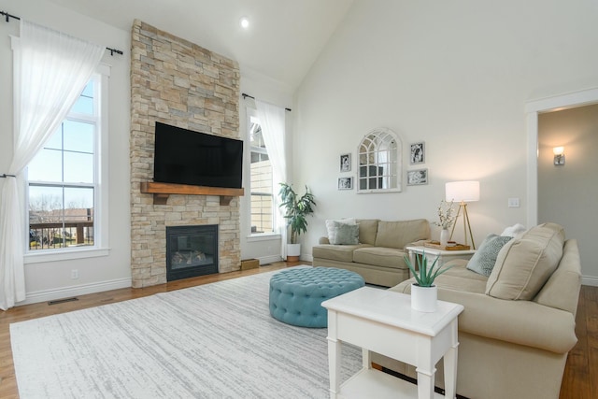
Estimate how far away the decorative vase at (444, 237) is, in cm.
390.4
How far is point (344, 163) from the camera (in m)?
5.883
